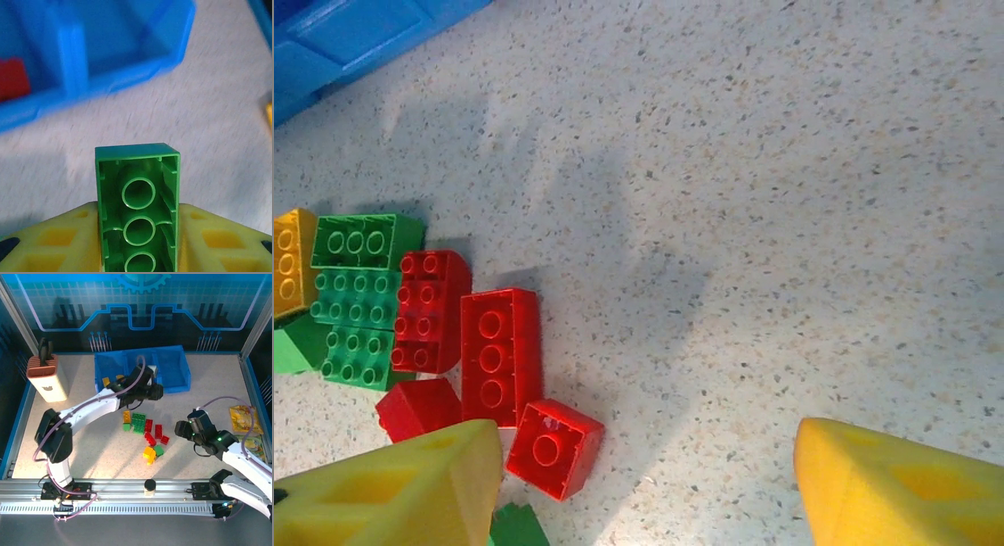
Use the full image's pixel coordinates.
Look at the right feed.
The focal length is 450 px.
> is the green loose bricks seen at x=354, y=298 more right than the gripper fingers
nope
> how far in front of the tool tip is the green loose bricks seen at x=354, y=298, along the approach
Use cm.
14.8 centimetres
